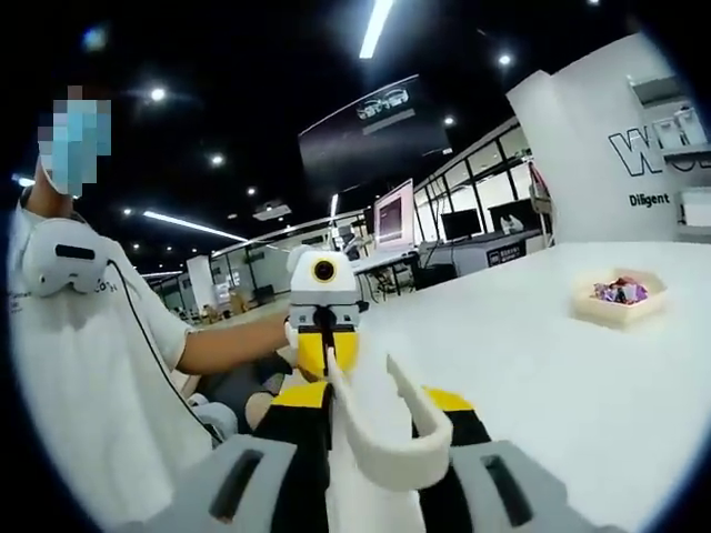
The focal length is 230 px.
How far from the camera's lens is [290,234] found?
5.036 m

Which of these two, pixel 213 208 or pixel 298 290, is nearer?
pixel 298 290

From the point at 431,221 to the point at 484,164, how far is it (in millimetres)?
2332

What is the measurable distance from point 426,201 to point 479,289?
561.3cm

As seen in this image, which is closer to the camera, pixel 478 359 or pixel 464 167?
pixel 478 359

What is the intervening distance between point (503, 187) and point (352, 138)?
3516 millimetres

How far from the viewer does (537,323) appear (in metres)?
0.290

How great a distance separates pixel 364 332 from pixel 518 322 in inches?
11.80

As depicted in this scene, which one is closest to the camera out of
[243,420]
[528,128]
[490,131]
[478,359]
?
[478,359]

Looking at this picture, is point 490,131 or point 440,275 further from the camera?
point 490,131

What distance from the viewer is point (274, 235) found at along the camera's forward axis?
4976mm

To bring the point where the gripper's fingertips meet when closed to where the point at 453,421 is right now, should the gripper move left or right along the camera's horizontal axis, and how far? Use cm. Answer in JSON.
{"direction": "right", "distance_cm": 1.9}

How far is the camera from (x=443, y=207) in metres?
5.101

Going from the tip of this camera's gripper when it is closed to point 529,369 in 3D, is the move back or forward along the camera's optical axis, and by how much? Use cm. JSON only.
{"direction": "forward", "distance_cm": 7.5}

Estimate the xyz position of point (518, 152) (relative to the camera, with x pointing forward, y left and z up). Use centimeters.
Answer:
(264.2, -228.0, 195.6)

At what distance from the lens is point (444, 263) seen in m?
2.648

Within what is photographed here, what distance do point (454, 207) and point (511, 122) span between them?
2453 mm

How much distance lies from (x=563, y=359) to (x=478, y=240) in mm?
2429

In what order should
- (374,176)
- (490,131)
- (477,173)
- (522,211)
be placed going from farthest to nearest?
1. (477,173)
2. (490,131)
3. (522,211)
4. (374,176)

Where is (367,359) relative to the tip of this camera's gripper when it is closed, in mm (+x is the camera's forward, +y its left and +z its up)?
(227, 14, -69)

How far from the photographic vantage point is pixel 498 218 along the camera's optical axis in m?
3.168

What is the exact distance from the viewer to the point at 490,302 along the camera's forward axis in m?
0.450

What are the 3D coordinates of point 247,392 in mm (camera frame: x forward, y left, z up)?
(652, 413, -381)

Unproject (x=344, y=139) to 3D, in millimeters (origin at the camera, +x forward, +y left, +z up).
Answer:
(792, 93, 552)

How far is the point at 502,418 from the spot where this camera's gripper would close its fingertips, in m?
0.127

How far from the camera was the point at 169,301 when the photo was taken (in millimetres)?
4651

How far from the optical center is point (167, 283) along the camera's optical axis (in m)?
4.612
